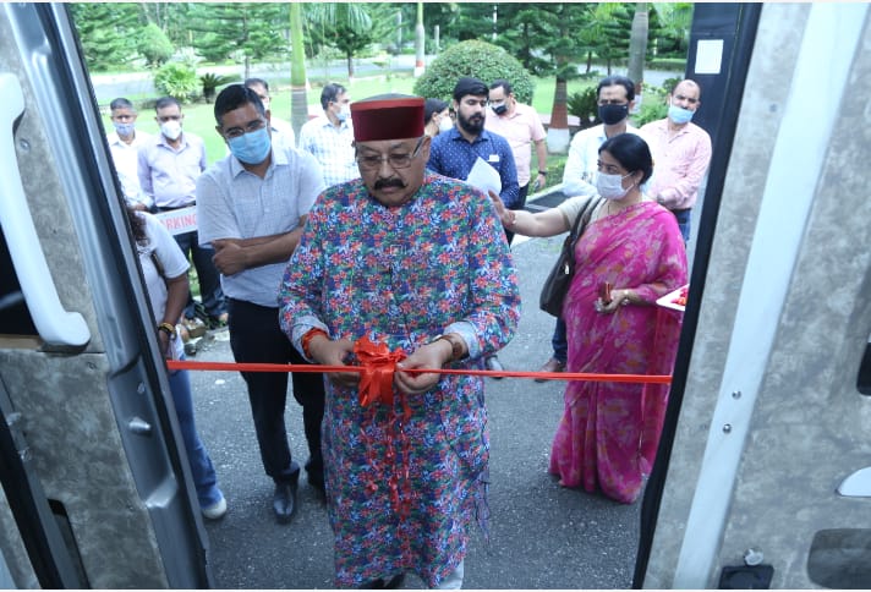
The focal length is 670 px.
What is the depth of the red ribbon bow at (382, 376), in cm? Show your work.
Opposite edges: (366, 337), (366, 407)
Actual span ≈ 17.7 cm
Apparent span = 407 - 337 = 70 px
Depth = focal length · actual span / apparent span = 670 · 17.7 / 70 = 169.4 cm
